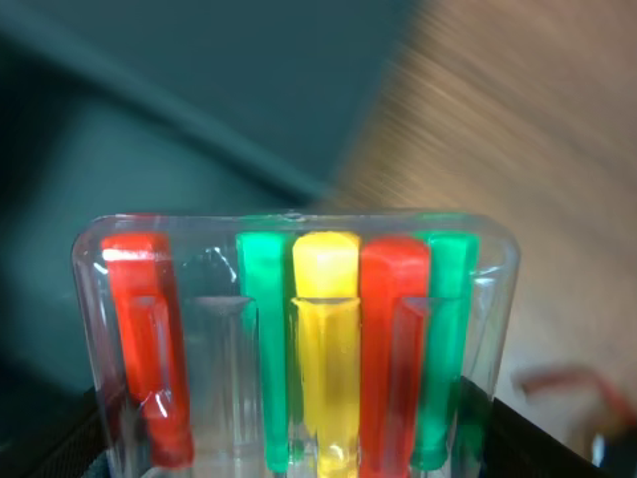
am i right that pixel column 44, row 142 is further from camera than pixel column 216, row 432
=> Yep
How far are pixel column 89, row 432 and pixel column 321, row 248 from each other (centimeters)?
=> 4.9
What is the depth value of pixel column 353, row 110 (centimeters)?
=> 27.0
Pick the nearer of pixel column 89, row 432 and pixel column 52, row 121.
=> pixel column 89, row 432
